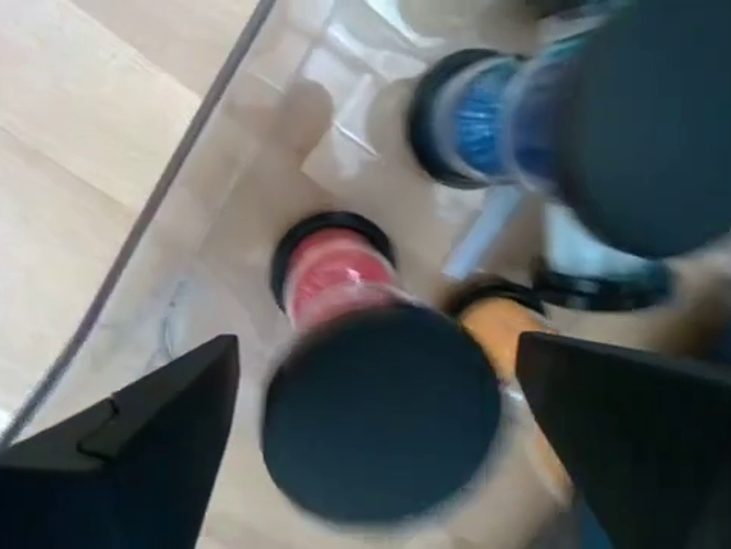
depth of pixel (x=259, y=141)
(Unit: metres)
0.168 metres

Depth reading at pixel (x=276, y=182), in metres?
0.172 metres

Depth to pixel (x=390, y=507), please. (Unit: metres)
0.090 metres

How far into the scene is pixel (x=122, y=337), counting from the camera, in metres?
0.180 metres

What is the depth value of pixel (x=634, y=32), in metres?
0.076 metres

